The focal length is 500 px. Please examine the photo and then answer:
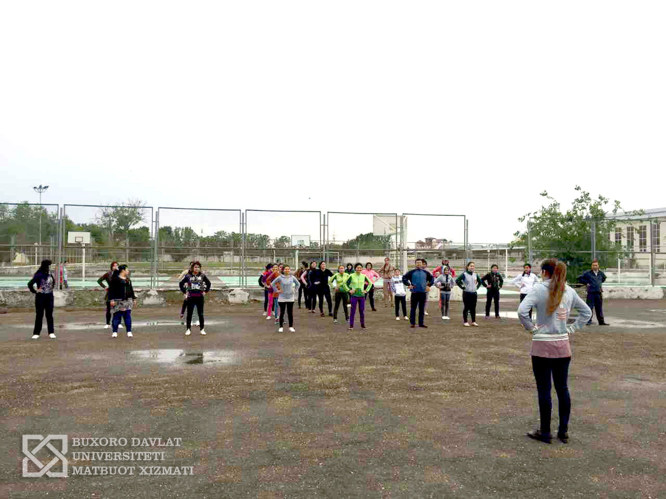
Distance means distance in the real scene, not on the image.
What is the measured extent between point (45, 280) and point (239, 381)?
21.4ft

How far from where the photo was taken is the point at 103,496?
3.63 metres

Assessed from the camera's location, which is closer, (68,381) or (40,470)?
(40,470)

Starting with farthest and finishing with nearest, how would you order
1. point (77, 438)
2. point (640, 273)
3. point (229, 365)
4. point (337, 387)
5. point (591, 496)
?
point (640, 273) > point (229, 365) > point (337, 387) > point (77, 438) > point (591, 496)

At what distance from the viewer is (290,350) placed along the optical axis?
9.74 meters

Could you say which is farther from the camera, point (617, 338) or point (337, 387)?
point (617, 338)

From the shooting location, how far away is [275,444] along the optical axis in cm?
466

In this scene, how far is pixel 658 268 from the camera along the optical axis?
84.1ft

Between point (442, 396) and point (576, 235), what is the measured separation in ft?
71.7

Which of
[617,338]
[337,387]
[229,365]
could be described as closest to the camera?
[337,387]

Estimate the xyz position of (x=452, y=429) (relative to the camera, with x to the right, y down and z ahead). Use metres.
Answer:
(1.21, 1.83, 5.09)

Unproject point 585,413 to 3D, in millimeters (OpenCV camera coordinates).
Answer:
(2848, 1855, 5656)

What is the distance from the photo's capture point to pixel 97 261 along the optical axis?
18922mm

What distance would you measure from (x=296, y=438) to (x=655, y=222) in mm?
26741

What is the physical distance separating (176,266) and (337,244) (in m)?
6.54

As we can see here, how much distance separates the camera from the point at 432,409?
229 inches

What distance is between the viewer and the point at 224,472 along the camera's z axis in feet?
13.2

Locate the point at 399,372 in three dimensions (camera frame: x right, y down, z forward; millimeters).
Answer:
(1031, 1910, 7754)

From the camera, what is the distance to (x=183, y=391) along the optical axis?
661 centimetres

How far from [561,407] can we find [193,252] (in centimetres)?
1683

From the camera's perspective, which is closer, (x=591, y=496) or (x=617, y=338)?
(x=591, y=496)

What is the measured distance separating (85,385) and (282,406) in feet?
9.83

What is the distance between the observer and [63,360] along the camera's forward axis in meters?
8.67
